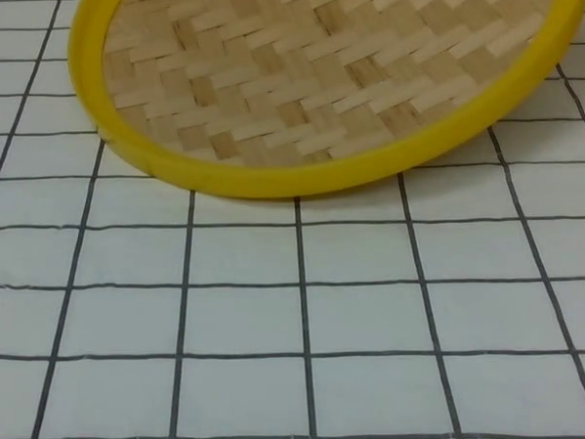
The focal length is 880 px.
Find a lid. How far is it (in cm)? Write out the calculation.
Pixel: (326, 58)
Endpoints: (69, 69), (553, 69)
Span in the image = 553 - 69 = 484 px
Actual span ~ 23.4 cm
Distance from the camera = focal length * actual span / span in the image = 880 * 23.4 / 484 = 42.5 cm
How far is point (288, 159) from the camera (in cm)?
39.7
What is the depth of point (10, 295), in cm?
35.5
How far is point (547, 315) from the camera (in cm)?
33.5
